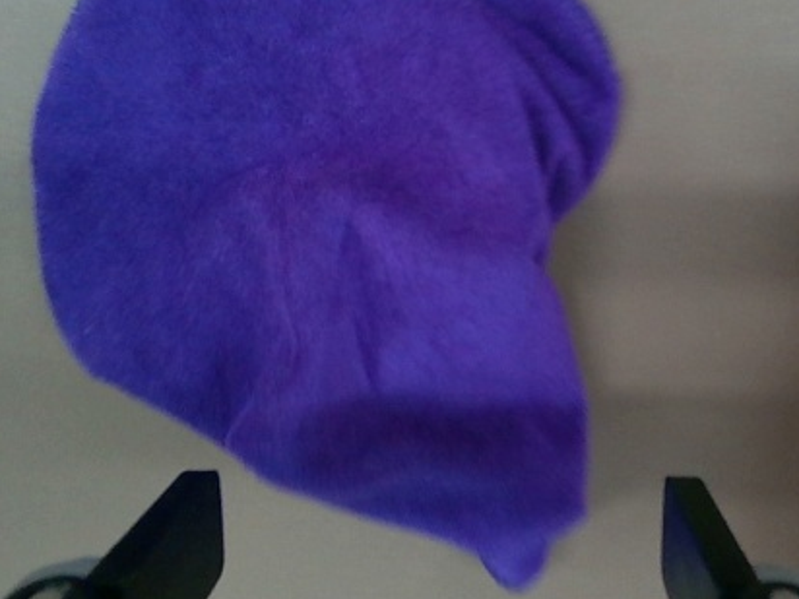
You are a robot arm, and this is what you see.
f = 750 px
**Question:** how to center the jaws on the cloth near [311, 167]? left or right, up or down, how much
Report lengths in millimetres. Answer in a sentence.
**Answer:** Move the gripper 46 mm to the left and 67 mm up.

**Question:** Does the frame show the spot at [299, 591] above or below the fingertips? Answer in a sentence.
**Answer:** The spot at [299, 591] appears below the fingertips in the frame.

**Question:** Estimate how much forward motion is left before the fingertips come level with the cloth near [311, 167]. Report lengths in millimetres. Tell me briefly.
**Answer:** 72 mm from the fingertips.

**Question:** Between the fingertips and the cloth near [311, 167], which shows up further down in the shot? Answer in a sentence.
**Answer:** In the shot, the fingertips appear further down.

